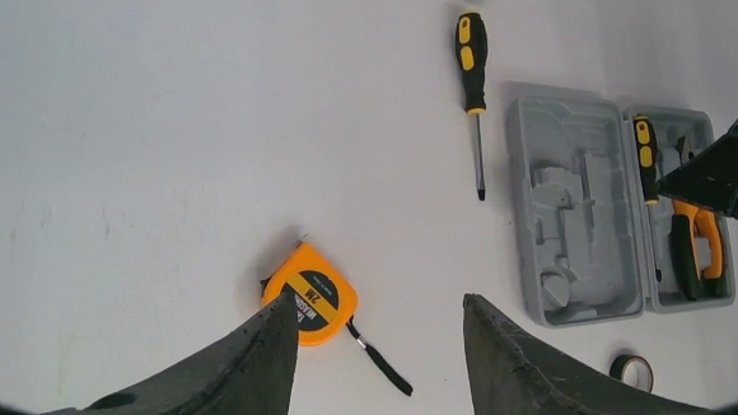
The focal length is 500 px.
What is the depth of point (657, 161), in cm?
47.5
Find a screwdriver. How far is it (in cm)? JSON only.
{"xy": [472, 37], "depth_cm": 40.9}
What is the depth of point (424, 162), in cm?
40.1
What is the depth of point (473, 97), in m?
0.413
